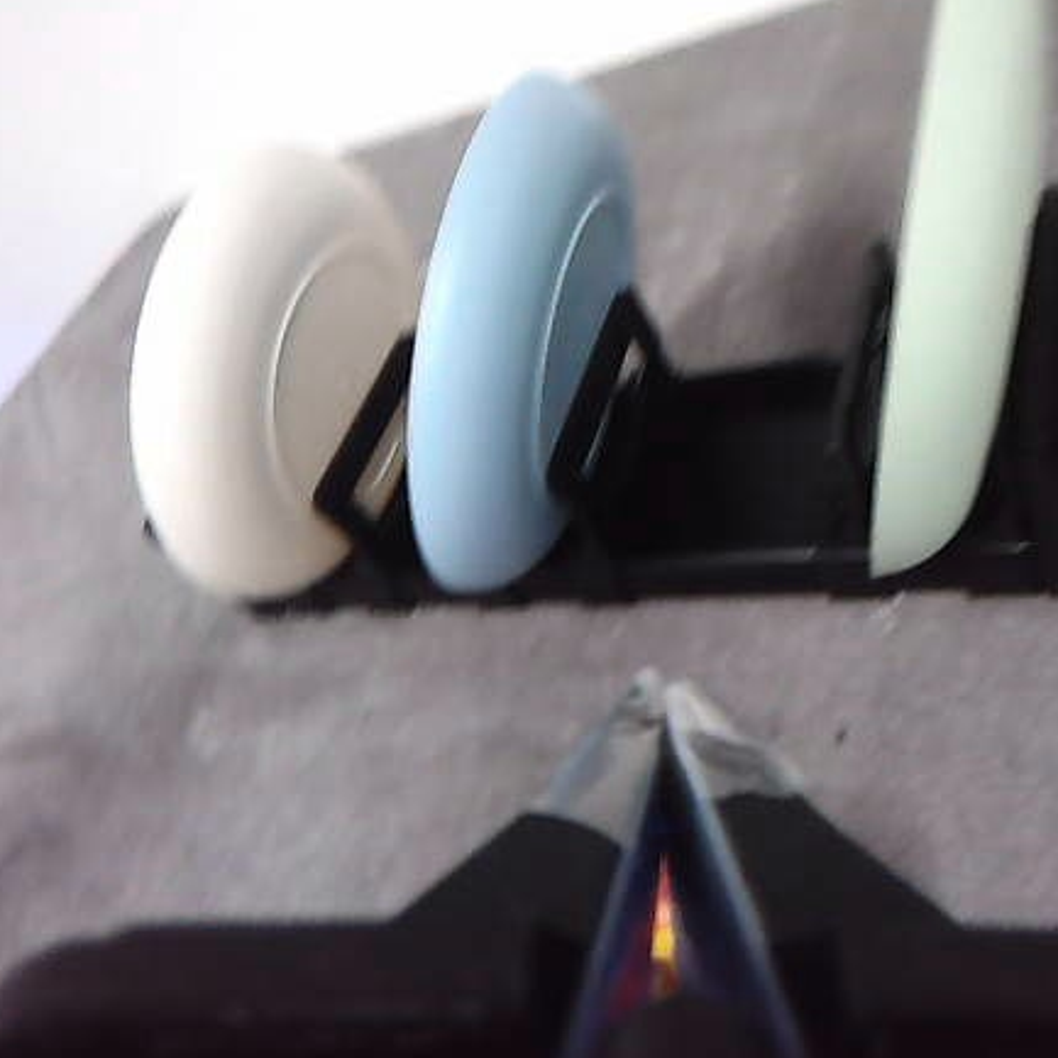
Question: how long the yellow plate in real life
Tell me briefly.
Answer: I'd put the yellow plate at 18.1 cm.

Question: Give me the depth of the yellow plate. Tell me briefly.
Answer: Estimated at 42.1 cm.

Question: Depth of the plate rack from the viewer? Tell me briefly.
Answer: Roughly 45.5 cm from the viewpoint.

